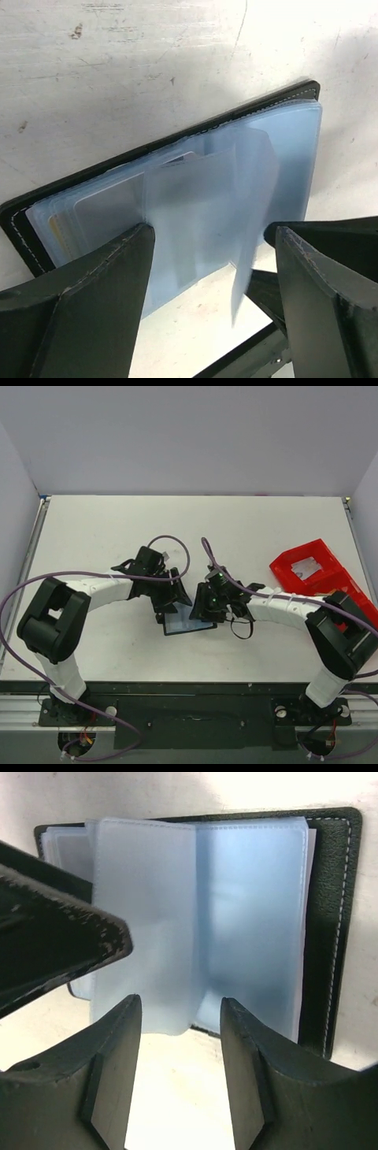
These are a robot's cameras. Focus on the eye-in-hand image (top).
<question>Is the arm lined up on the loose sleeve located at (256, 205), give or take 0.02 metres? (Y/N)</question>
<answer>N.</answer>
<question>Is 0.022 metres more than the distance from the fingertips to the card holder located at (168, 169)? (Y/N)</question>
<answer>N.</answer>
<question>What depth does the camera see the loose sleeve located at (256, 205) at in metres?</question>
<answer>0.193</answer>
